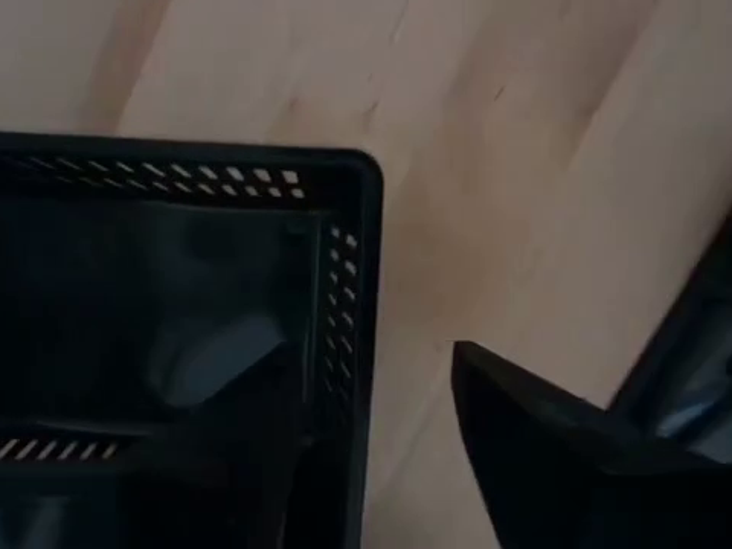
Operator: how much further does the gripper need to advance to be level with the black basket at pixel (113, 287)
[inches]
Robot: About 2.3 inches.
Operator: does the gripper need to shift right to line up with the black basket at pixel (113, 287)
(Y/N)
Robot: N.
